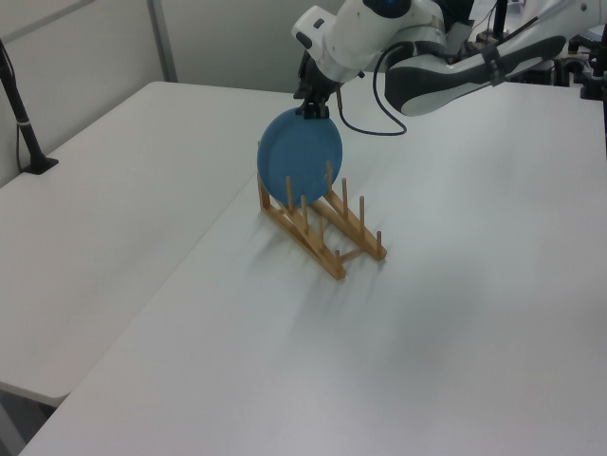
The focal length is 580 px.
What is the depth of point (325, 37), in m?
0.917
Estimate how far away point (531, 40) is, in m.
0.807
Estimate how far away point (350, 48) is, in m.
0.880
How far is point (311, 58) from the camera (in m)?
0.991
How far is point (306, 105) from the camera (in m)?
1.088
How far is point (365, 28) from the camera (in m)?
0.834
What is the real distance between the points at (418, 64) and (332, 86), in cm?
18.6
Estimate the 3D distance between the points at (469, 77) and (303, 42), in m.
0.278
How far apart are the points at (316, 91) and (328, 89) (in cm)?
3.6
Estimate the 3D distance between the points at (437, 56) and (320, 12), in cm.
21.8
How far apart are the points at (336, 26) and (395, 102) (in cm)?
14.6
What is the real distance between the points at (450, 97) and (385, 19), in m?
0.156
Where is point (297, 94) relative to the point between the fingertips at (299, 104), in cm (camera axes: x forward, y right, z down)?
-1.0, -0.4, -1.6
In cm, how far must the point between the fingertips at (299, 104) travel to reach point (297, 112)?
2.5
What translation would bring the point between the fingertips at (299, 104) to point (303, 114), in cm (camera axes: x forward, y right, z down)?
-1.5, 0.8, 2.4
